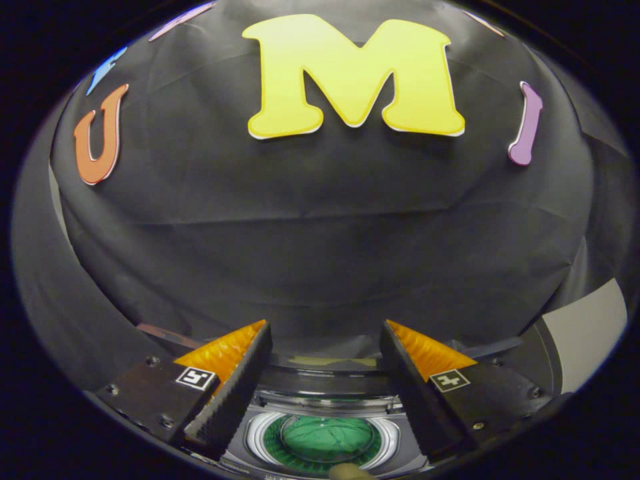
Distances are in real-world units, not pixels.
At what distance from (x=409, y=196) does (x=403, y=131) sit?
0.468 feet

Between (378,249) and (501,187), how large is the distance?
0.355m

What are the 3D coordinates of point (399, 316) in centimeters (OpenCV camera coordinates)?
(24.7, 27.5, 60.1)

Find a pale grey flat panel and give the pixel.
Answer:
(585, 333)

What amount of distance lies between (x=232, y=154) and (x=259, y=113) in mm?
96

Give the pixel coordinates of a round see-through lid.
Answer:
(327, 438)

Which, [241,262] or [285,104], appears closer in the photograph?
[285,104]

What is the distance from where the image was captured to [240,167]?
1.119 feet

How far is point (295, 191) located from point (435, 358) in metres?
0.350

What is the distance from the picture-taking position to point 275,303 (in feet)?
1.876

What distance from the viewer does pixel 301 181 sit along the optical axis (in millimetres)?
360

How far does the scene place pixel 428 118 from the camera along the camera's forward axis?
0.899ft

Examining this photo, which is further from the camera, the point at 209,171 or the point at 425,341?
the point at 209,171

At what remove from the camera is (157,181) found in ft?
1.110

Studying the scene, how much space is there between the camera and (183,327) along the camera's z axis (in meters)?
0.728

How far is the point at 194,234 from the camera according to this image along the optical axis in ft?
1.394

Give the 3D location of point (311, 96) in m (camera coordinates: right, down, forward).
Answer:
(-0.018, -0.262, 0.267)

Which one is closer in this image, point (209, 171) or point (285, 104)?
point (285, 104)

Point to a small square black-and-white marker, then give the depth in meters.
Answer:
(196, 379), 0.059 meters

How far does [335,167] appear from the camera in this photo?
13.60 inches
